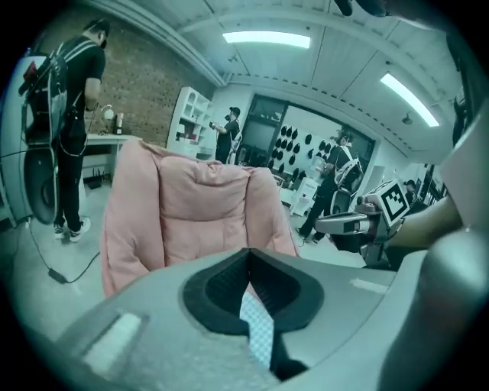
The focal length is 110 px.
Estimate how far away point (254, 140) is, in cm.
303.3
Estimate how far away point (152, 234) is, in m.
0.25
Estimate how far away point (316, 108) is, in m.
2.28
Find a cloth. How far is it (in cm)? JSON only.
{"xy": [173, 209], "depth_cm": 34.4}
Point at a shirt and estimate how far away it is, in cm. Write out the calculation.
Position in the image: (231, 127)
Endpoints: (220, 149), (235, 120)
Apparent size = √((235 - 220)² + (149 - 120)²) = 33 px
Real size ≈ 63.0 cm
Depth = focal length × real size / apparent size = 110 × 63.0 / 33 = 210.0 cm
